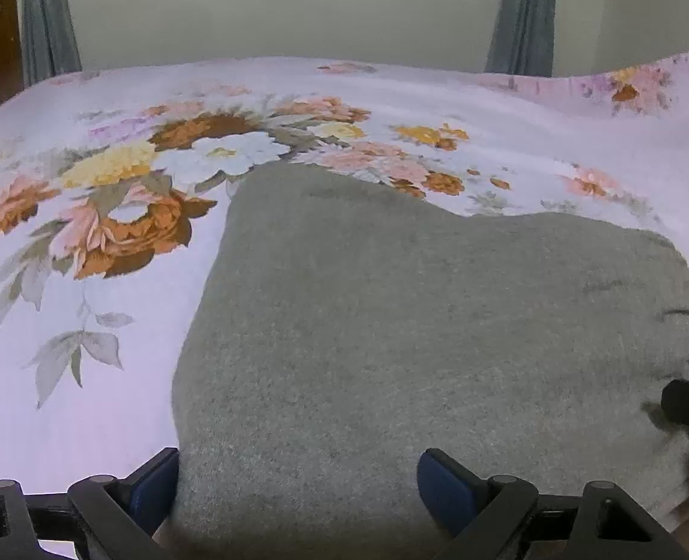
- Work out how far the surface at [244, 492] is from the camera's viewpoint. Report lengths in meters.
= 0.120
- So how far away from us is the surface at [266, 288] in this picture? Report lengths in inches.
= 7.6
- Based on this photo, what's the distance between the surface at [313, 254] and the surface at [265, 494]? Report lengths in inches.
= 4.9
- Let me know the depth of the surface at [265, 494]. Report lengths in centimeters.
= 12.1
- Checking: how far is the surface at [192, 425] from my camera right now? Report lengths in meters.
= 0.135
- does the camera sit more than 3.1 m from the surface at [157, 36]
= no
